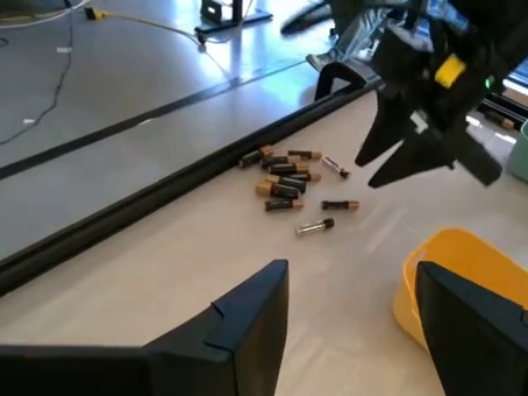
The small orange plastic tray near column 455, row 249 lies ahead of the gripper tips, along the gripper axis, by twenty-three centimetres.
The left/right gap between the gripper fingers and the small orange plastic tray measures thirteen centimetres to the right.
